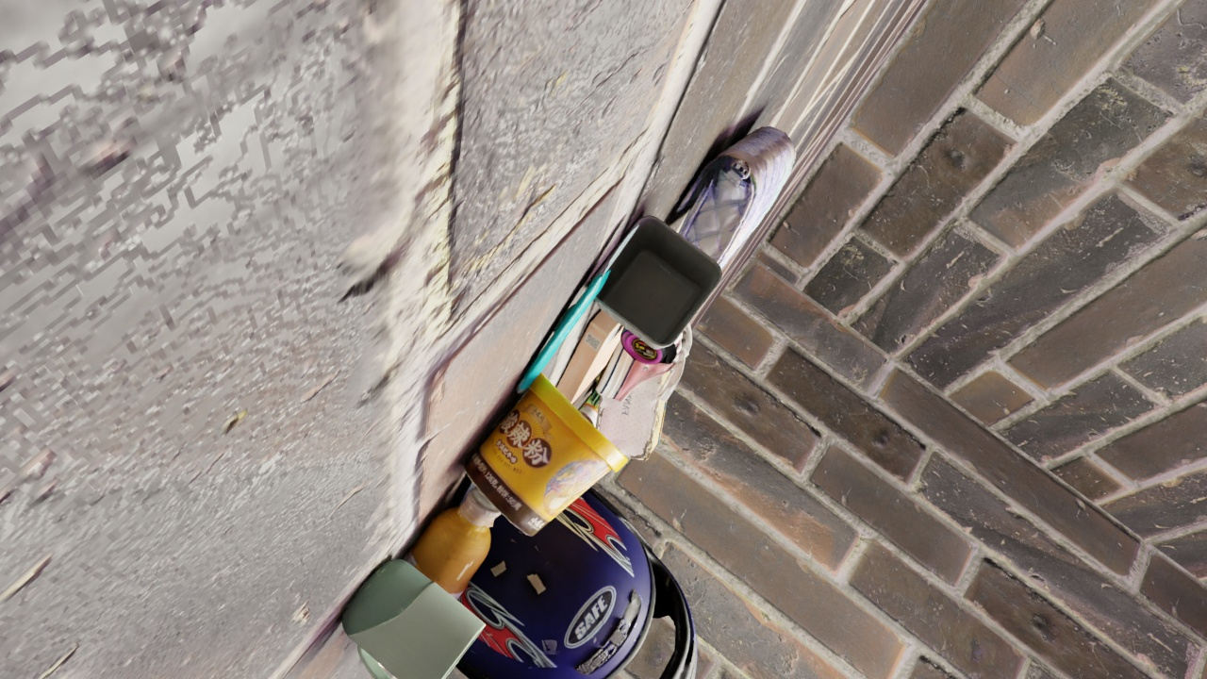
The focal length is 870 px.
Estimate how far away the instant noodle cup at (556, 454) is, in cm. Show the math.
Endpoints: (584, 417), (495, 507)
True size ≈ 11.8 cm
Apparent size = √((584 − 495)² + (507 − 417)²) = 127 px
Depth = focal length × true size ÷ apparent size = 870 × 11.8 ÷ 127 = 80.8 cm
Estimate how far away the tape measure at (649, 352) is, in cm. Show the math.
Endpoints: (620, 340), (675, 356)
True size ≈ 6.2 cm
Apparent size = √((675 − 620)² + (356 − 340)²) = 57 px
Depth = focal length × true size ÷ apparent size = 870 × 6.2 ÷ 57 = 94.6 cm
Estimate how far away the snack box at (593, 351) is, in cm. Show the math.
Endpoints: (613, 318), (565, 397)
True size ≈ 10.4 cm
Apparent size = √((613 − 565)² + (397 − 318)²) = 92 px
Depth = focal length × true size ÷ apparent size = 870 × 10.4 ÷ 92 = 98.3 cm
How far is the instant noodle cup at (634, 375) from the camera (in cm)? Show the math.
Endpoints: (600, 383), (669, 365)
True size ≈ 11.0 cm
Apparent size = √((669 − 600)² + (383 − 365)²) = 71 px
Depth = focal length × true size ÷ apparent size = 870 × 11.0 ÷ 71 = 134.8 cm
